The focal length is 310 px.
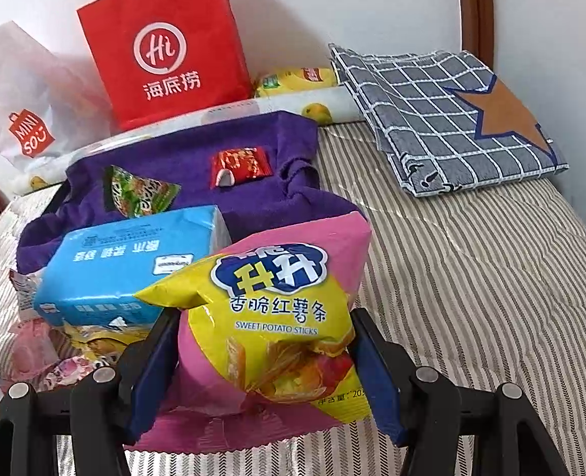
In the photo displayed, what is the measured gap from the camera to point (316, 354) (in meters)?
0.095

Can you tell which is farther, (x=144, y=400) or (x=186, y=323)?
(x=186, y=323)

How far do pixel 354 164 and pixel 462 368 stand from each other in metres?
0.251

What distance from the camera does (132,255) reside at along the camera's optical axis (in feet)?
0.646

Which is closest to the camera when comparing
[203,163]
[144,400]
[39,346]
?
[144,400]

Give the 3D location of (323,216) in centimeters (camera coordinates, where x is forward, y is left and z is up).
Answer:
(26.5, -2.6, 1.8)

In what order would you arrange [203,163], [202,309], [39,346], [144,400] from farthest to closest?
1. [203,163]
2. [39,346]
3. [202,309]
4. [144,400]

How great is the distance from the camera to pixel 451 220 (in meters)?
0.269

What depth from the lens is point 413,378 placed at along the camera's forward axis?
0.075m

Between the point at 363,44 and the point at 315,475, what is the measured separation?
63.0 centimetres

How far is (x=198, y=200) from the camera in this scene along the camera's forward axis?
0.324 m

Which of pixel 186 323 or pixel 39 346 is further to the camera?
pixel 39 346

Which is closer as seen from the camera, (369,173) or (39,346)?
(39,346)

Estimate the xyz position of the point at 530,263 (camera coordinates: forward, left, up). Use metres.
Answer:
(0.220, -0.214, -0.023)

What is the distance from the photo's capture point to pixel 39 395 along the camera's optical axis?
0.191 ft

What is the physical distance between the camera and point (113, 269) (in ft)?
0.625

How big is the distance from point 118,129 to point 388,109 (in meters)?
0.456

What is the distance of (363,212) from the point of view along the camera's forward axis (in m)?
0.291

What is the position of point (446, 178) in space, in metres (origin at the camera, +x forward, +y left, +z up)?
(0.275, -0.151, 0.057)

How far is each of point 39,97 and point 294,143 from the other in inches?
16.62

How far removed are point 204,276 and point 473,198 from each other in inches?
11.60

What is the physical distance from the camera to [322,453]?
0.149 m

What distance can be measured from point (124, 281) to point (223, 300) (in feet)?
0.428
